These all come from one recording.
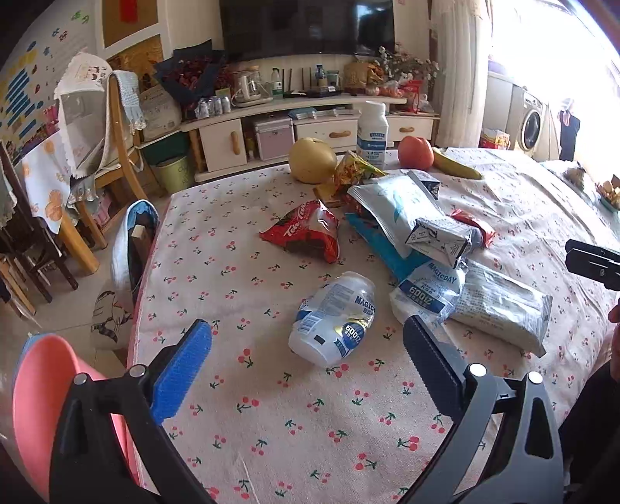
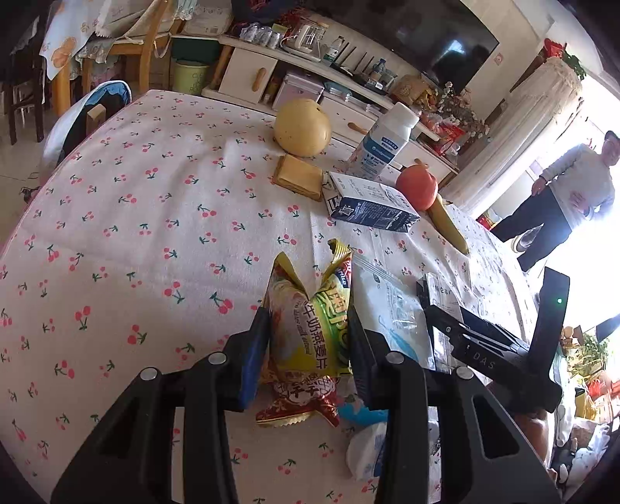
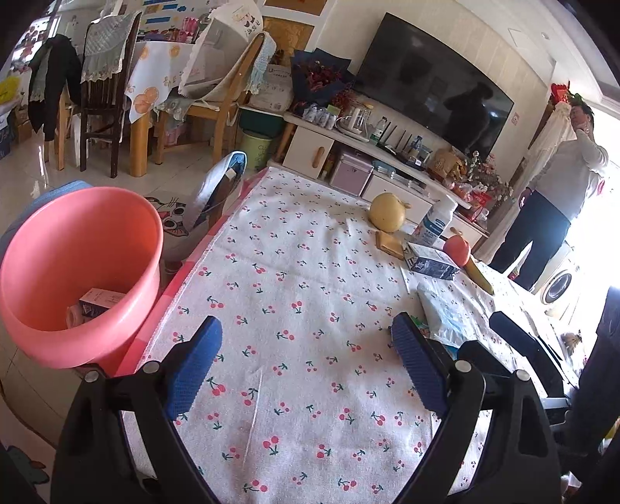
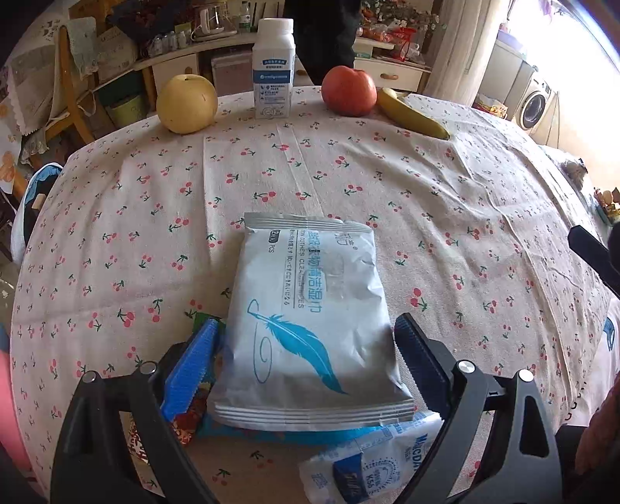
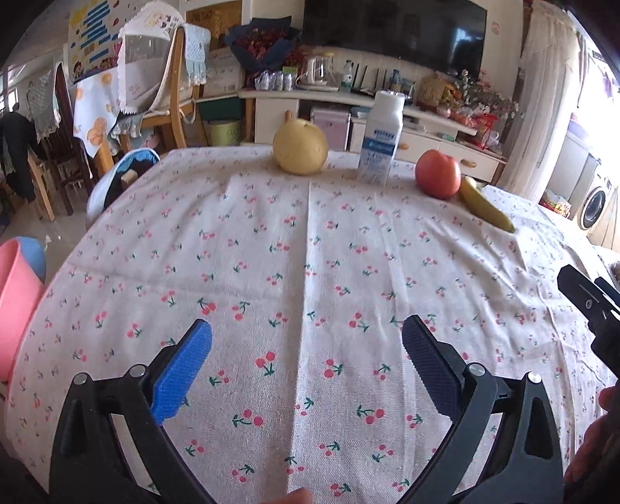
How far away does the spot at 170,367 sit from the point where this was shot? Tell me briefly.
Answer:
Close to 6.8 cm.
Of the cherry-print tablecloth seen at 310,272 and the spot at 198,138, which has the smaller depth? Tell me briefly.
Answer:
The cherry-print tablecloth seen at 310,272 is in front.
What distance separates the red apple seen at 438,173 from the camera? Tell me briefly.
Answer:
28.8 cm.
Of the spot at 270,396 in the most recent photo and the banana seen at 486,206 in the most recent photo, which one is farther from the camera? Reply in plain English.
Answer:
The banana seen at 486,206 in the most recent photo, I'd say.
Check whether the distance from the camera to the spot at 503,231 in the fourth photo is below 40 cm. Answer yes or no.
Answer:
yes
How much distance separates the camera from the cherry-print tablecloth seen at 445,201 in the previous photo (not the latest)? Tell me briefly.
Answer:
Estimated at 20.1 cm.
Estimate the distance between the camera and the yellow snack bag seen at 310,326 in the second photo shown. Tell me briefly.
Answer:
Depth: 10.0 cm.
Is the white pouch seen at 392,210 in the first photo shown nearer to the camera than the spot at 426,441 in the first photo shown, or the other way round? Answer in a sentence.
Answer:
The spot at 426,441 in the first photo shown is in front.
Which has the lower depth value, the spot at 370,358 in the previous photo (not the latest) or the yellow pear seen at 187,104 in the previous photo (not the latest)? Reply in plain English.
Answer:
Should be the spot at 370,358 in the previous photo (not the latest).
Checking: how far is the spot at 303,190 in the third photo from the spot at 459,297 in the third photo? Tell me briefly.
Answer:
It comes to 39.8 cm.
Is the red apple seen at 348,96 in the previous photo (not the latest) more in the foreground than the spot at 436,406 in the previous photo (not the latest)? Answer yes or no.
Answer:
no
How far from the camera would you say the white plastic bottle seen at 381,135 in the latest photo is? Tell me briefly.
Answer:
I'd say 27.3 cm.
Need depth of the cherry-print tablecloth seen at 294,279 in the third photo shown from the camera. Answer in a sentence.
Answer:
The camera is 29.0 cm from the cherry-print tablecloth seen at 294,279 in the third photo shown.
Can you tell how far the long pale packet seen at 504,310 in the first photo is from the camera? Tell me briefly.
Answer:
Estimated at 17.0 cm.
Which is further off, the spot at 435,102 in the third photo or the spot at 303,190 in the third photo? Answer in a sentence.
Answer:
The more distant is the spot at 435,102 in the third photo.
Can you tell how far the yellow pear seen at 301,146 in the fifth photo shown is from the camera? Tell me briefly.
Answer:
Its depth is about 29.0 cm.
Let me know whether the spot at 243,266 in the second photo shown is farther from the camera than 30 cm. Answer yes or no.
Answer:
no
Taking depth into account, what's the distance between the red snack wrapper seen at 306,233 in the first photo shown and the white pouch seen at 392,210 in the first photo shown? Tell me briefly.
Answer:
Just about 9.7 cm.
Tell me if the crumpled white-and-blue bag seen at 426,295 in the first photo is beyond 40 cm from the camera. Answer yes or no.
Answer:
no
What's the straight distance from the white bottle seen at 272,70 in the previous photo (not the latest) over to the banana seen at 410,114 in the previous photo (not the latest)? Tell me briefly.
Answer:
approx 18.9 cm
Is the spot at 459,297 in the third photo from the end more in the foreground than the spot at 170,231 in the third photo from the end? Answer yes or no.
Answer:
yes
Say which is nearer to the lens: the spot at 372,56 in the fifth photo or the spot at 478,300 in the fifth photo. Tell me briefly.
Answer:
Closer: the spot at 478,300 in the fifth photo
